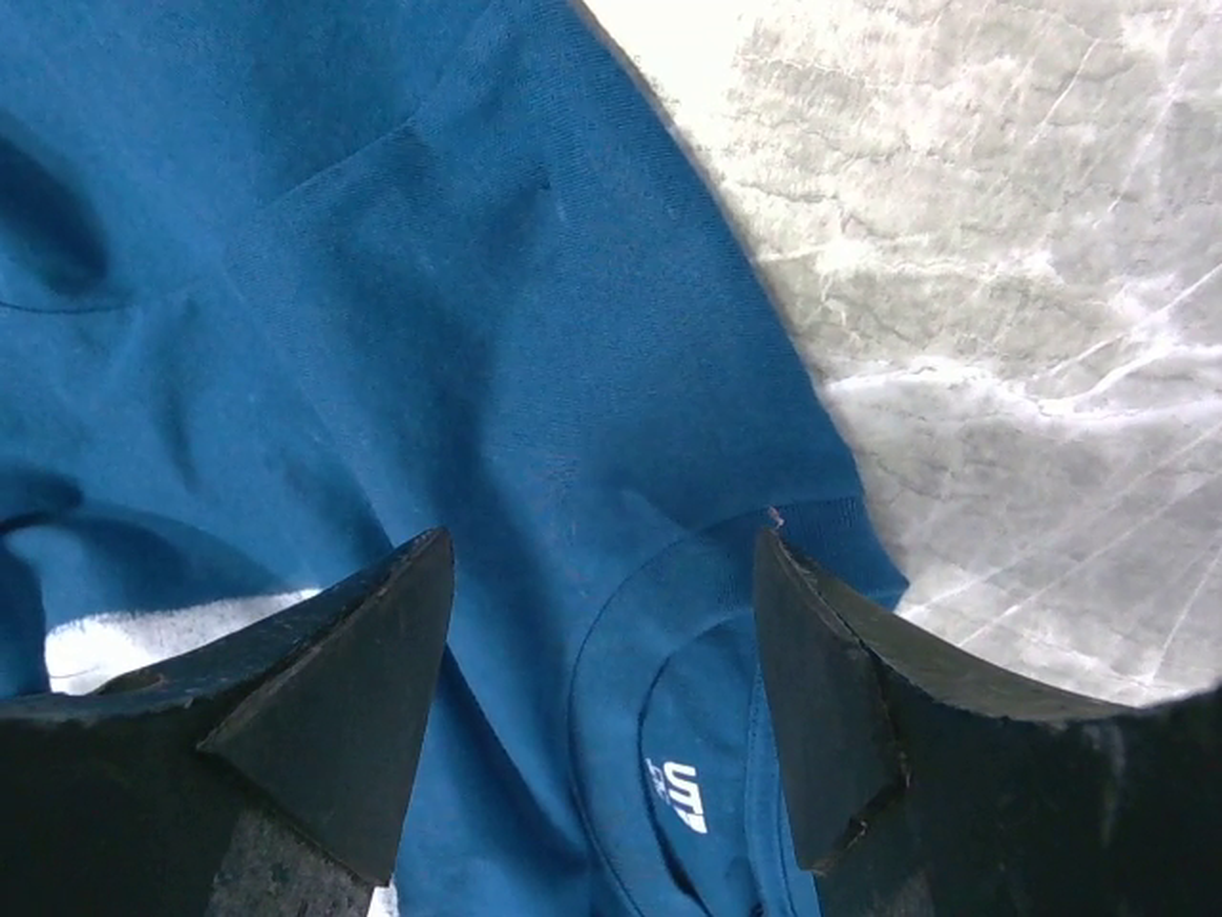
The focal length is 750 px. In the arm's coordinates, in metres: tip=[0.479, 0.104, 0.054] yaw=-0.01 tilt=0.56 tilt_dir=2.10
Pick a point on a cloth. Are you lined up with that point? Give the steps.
Cloth: at (371, 272)
Where the gripper would land: (648, 478)
Error right in the image ≈ -0.063 m
Error up in the image ≈ 0.047 m
Image right, in the arm's axes = (cos(yaw), sin(yaw)) = (cos(-0.01), sin(-0.01)) = (1.000, -0.010)
Image up, in the arm's axes = (-sin(yaw), cos(yaw)) = (0.010, 1.000)
Move = error right · image right + error up · image up = -0.063 · (1.000, -0.010) + 0.047 · (0.010, 1.000) = (-0.063, 0.048) m
Goal = tip + move = (0.479, 0.104) + (-0.063, 0.048) = (0.416, 0.152) m
Length of the move = √((-0.063)² + 0.048²) = 0.079 m
Lined up (within 0.02 m)? 0.079 ≥ 0.02, so no
